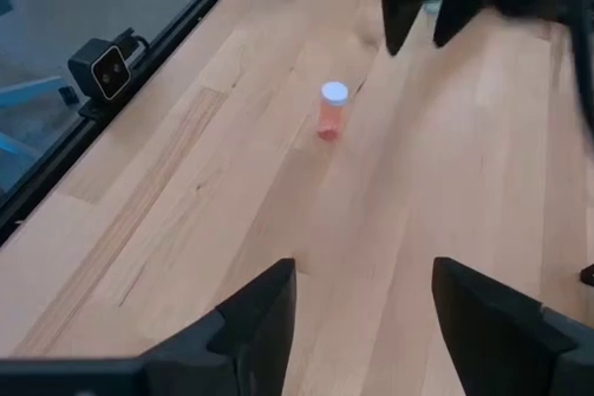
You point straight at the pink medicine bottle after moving 0 cm left and 3 cm up.
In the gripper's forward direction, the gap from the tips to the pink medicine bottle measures 31 cm.
